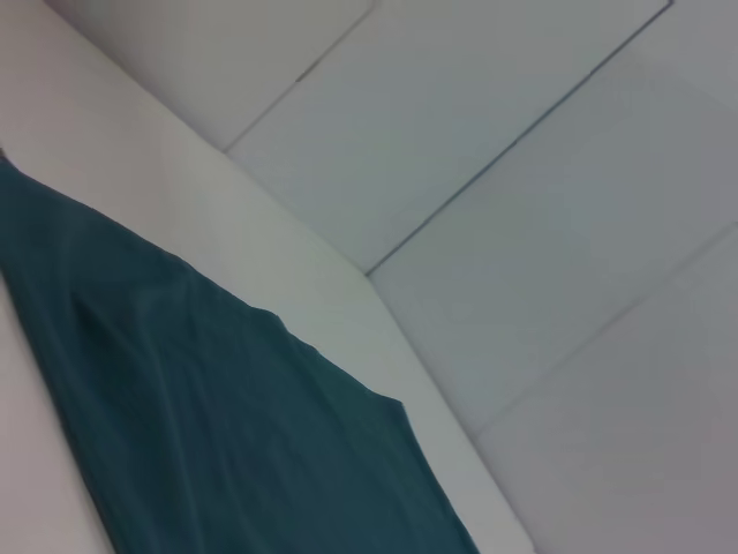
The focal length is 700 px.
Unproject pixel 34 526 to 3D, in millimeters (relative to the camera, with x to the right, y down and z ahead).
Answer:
(-127, 95, 275)

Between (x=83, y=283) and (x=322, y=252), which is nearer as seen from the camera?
(x=83, y=283)

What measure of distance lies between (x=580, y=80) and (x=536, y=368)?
0.521 meters

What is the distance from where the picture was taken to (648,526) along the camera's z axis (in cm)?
87.1

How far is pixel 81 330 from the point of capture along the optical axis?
1.300ft

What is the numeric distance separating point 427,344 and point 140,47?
0.627 m

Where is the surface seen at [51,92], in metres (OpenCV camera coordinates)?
(-0.278, -0.169, 0.635)

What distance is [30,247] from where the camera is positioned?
41.5cm

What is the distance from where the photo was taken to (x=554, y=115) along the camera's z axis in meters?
1.234

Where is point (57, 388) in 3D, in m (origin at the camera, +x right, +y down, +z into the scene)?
(-0.147, 0.052, 0.343)

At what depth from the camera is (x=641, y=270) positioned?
102.9 cm

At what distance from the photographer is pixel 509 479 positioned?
0.997 meters

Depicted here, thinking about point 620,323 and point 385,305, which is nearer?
point 620,323

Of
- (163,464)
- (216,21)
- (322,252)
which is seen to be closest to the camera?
(163,464)

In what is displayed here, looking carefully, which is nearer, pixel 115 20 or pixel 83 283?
pixel 83 283

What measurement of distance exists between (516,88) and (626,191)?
0.253 m

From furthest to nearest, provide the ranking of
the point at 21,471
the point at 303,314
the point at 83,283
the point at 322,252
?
the point at 322,252
the point at 303,314
the point at 83,283
the point at 21,471

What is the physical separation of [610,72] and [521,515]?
0.747m

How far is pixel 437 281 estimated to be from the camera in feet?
4.016

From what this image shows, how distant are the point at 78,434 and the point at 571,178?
0.989 meters

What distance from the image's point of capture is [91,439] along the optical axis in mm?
336

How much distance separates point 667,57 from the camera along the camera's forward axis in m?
1.161

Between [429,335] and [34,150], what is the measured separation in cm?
77.8
